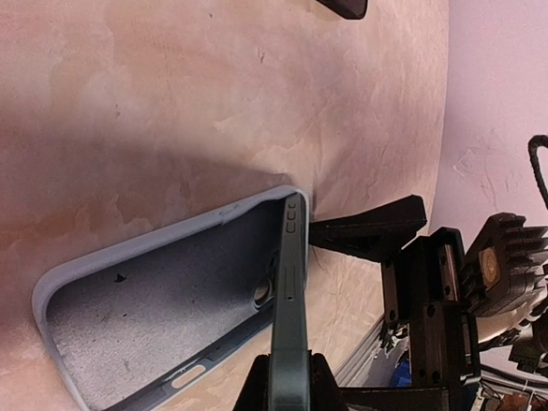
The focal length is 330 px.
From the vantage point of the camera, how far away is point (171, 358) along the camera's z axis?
5.31 inches

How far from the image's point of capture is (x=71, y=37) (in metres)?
0.08

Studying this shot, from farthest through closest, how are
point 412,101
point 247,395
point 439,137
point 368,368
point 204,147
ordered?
point 439,137 > point 368,368 > point 412,101 > point 204,147 > point 247,395

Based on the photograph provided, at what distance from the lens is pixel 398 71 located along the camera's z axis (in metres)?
0.31

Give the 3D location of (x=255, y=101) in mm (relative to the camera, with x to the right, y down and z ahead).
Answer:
(-9, -50, 153)

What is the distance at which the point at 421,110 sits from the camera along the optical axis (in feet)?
1.35

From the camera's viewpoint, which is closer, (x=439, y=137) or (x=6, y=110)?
(x=6, y=110)

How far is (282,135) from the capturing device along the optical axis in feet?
0.58

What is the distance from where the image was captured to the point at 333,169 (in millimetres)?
232

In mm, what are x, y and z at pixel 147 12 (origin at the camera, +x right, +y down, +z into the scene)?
(-45, -68, 98)

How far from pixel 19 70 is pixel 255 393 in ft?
0.36

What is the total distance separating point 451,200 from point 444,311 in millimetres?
566

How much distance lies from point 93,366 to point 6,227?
6.2 cm

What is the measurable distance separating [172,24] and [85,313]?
0.358 ft

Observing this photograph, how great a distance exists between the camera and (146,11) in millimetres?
98

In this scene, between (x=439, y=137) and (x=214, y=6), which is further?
(x=439, y=137)

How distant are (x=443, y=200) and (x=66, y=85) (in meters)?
0.73

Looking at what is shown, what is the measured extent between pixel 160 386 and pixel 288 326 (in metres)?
0.09

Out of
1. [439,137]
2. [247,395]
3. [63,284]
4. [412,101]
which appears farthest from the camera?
[439,137]

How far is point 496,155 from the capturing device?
575 mm

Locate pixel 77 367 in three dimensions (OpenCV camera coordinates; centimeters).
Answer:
(-7.4, 6.0, 9.8)

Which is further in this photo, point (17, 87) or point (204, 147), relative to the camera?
point (204, 147)

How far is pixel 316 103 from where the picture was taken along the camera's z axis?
19.6 centimetres
